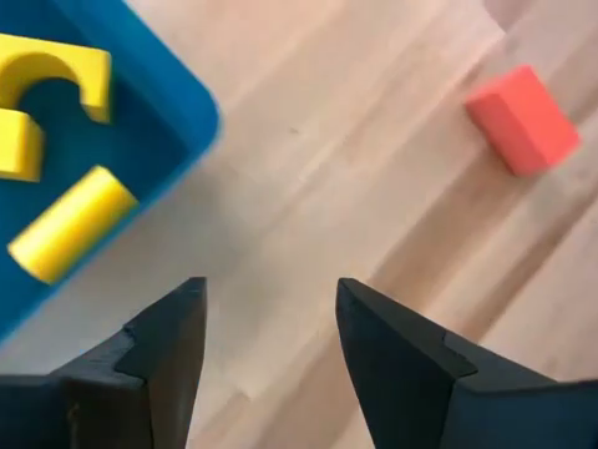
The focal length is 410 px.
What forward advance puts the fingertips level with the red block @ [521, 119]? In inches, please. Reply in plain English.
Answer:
The remaining forward travel before the fingers are even with the red block @ [521, 119] is 6.2in.
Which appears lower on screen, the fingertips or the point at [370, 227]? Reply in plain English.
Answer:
The fingertips are lower in the picture.
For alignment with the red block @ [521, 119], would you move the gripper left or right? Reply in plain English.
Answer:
To line up with the red block @ [521, 119], the gripper must shift right.
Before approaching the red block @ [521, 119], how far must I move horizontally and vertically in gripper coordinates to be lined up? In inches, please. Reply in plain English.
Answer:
Aligning the claw with the red block @ [521, 119] in the end effector's frame takes 6.3in to the right and 1.4in up.
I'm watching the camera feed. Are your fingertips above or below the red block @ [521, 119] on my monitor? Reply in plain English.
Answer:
In the picture, the fingertips are below the red block @ [521, 119].
